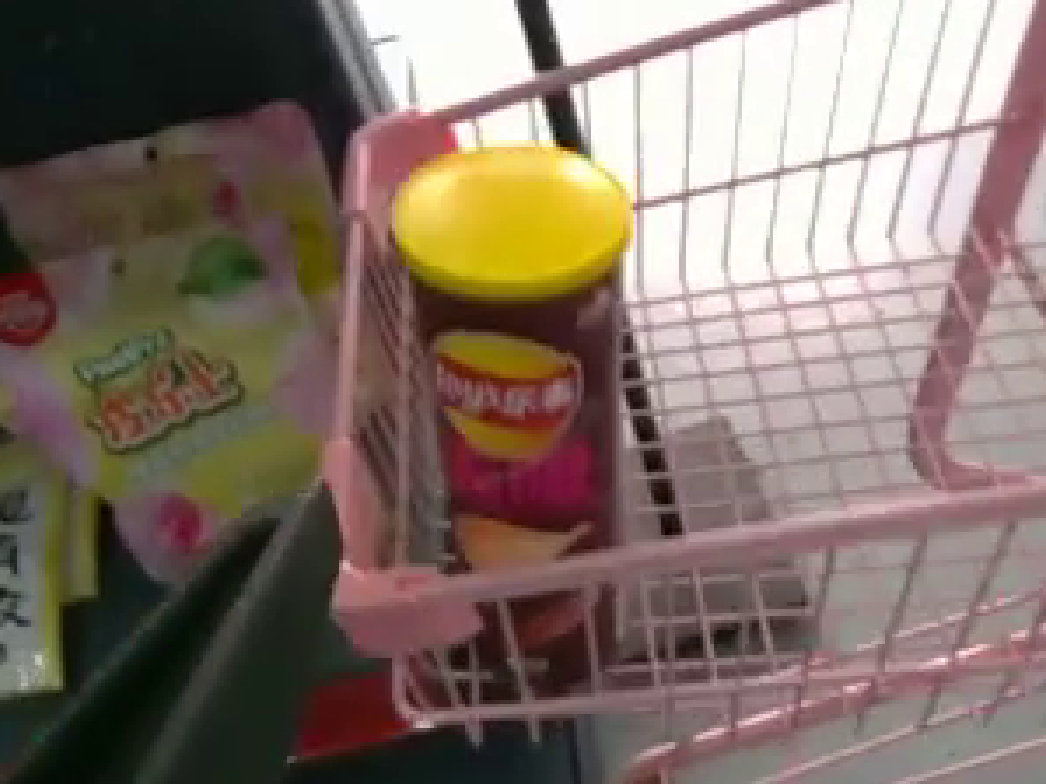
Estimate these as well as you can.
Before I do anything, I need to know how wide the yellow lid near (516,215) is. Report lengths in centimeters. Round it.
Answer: 7 cm.
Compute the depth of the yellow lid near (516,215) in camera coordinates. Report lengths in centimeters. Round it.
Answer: 32 cm.
